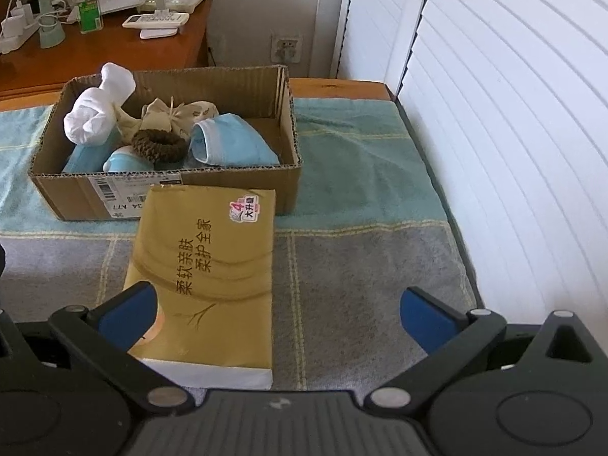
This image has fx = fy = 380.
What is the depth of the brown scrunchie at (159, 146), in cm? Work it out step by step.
Physical span: about 4.8 cm
Edge pixels: (132, 147), (188, 147)
Span in pixels = 188 - 132 = 56 px
Depth = focal length * physical span / span in pixels = 380 * 4.8 / 56 = 32.6 cm
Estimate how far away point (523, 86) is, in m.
0.235
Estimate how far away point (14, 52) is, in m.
0.642
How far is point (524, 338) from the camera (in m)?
0.074
